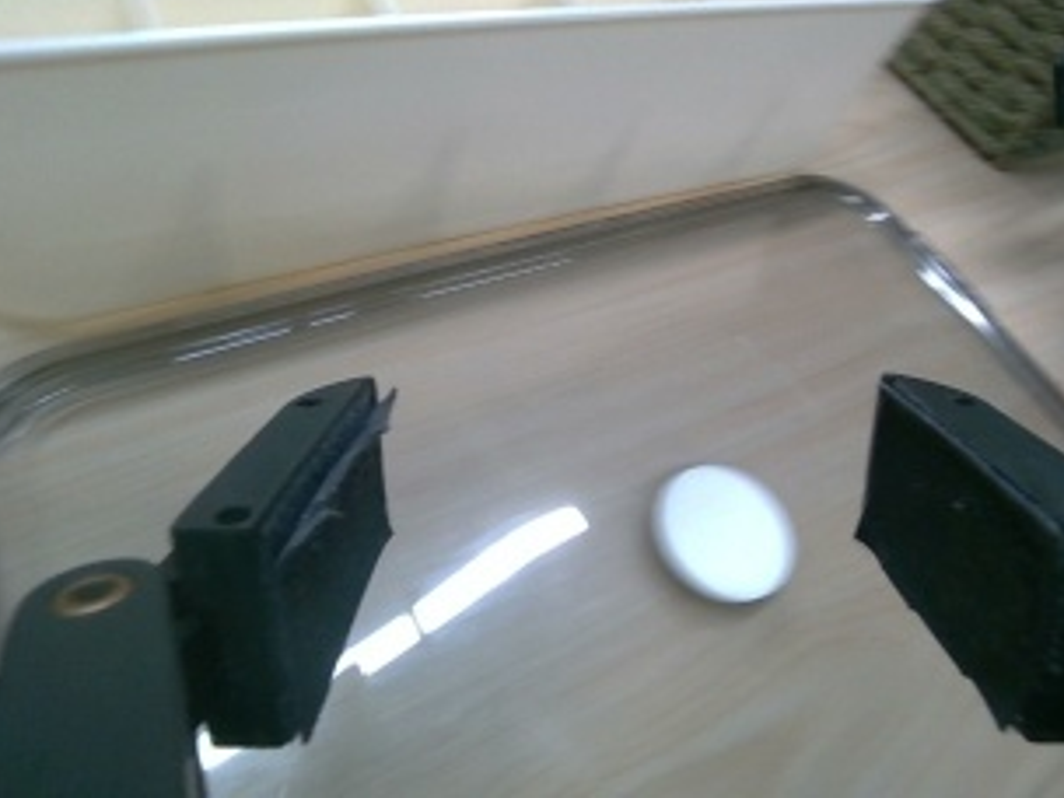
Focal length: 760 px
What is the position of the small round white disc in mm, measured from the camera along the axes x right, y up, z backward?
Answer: (41, -35, -185)
